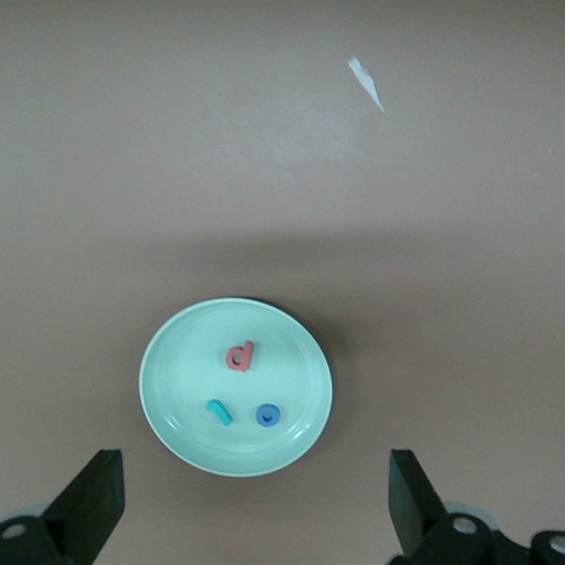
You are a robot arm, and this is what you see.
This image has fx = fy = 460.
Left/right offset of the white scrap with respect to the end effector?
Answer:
right by 2.9 inches
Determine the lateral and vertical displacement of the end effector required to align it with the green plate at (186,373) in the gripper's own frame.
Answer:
left by 3.8 inches and down by 2.3 inches
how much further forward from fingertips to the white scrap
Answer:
10.9 inches
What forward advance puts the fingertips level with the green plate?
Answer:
12.6 inches
